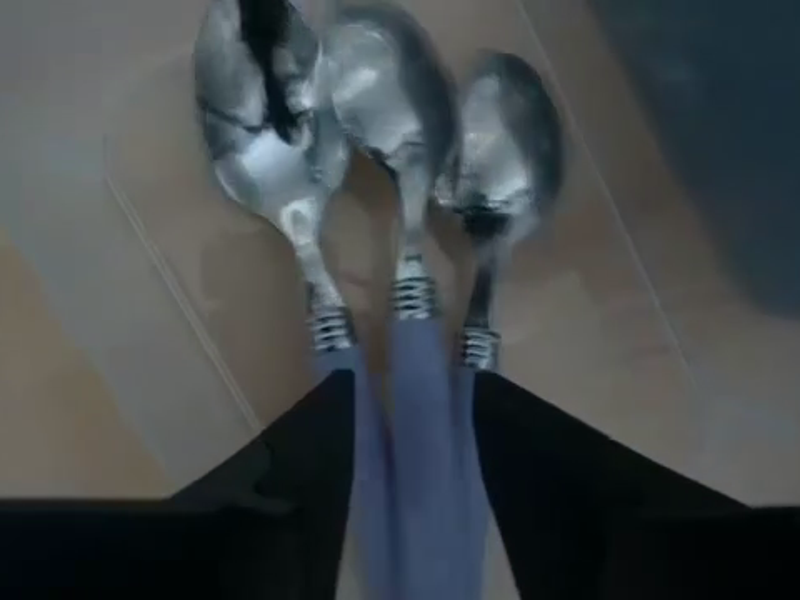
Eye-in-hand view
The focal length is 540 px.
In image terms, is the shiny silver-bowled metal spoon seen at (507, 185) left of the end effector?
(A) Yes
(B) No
B
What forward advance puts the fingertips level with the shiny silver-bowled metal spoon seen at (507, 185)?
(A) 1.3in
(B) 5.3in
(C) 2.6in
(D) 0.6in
A
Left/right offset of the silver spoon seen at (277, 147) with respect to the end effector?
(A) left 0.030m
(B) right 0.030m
A
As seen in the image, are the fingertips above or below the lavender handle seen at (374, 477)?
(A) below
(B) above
B
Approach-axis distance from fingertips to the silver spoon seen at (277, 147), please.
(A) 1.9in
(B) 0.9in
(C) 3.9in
B
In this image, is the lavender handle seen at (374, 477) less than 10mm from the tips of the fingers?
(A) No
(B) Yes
A
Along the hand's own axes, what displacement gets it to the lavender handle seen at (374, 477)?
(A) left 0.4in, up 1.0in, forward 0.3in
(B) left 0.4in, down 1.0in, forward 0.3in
B
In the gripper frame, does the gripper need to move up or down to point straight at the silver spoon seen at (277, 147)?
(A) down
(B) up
B
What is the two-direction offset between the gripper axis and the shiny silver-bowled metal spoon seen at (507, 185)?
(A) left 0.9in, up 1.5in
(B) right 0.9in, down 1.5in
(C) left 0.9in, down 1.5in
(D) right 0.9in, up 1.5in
D
